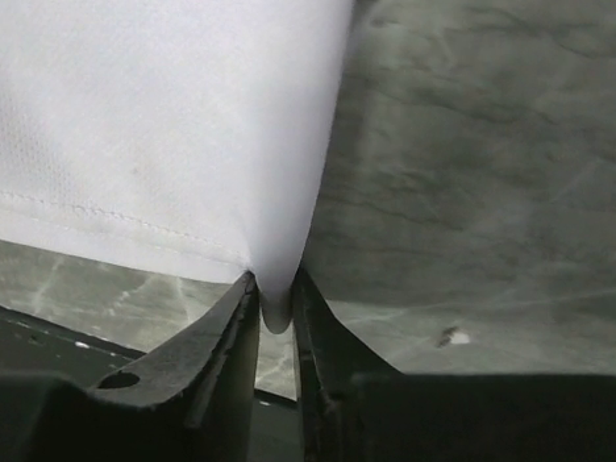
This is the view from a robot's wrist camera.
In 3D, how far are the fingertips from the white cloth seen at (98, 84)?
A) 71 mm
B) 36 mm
A
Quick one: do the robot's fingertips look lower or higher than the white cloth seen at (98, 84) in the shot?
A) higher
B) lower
B
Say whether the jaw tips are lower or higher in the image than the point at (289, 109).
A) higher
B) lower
B
